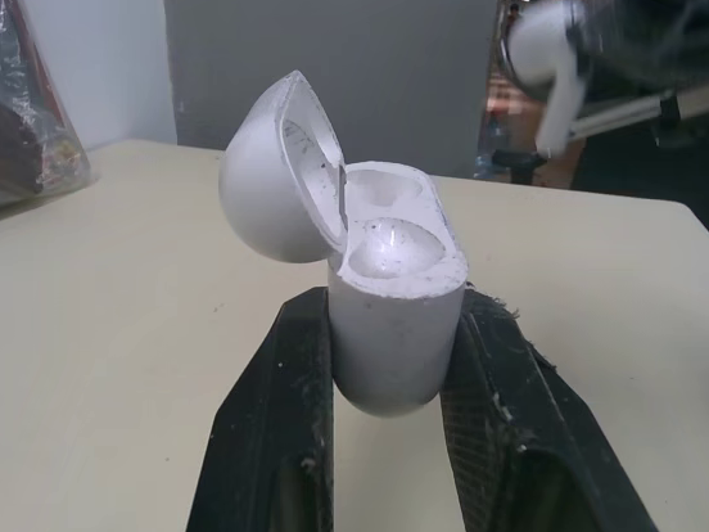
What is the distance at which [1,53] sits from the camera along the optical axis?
51.6cm

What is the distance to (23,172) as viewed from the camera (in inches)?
19.92

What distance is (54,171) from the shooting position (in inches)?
21.01

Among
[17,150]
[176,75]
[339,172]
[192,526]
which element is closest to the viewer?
[192,526]

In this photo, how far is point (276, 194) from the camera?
0.07m

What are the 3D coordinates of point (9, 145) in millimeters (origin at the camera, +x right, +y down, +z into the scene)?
(-362, -126, 518)

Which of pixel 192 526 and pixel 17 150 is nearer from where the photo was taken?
pixel 192 526

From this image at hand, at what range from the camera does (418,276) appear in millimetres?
73

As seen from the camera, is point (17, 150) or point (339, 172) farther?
point (17, 150)

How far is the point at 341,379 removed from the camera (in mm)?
82

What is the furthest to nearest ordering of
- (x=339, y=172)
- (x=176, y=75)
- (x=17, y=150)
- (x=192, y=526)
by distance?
(x=176, y=75) > (x=17, y=150) > (x=339, y=172) > (x=192, y=526)

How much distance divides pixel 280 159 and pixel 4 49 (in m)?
0.61

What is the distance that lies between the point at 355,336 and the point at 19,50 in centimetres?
62.7

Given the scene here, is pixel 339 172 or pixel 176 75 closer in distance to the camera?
pixel 339 172

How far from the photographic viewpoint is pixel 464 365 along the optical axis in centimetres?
7.3

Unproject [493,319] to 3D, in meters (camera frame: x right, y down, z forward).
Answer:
(0.021, 0.008, 0.077)

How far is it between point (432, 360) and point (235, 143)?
0.142ft

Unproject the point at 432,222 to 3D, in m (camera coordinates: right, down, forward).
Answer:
(0.013, -0.007, 0.084)

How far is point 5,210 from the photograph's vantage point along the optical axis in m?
0.46

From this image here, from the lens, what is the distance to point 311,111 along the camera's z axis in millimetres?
89
